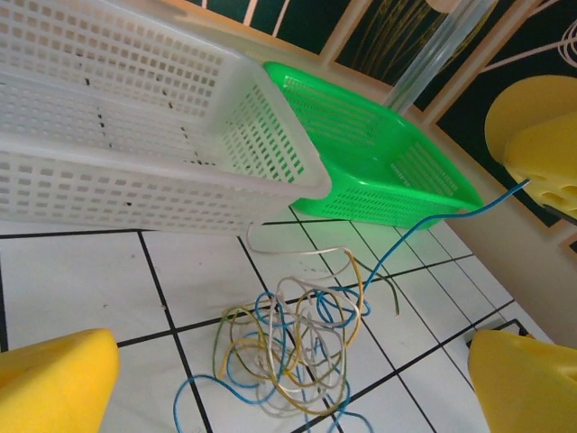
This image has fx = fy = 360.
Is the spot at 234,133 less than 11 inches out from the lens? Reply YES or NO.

NO.

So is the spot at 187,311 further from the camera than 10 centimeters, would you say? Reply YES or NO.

YES.

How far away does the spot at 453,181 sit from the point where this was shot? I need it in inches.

Approximately 24.5 inches.

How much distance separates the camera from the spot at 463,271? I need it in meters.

Approximately 0.595 meters.

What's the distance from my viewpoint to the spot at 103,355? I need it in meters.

Approximately 0.088 meters.

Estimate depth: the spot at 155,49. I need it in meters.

Approximately 0.406 meters.

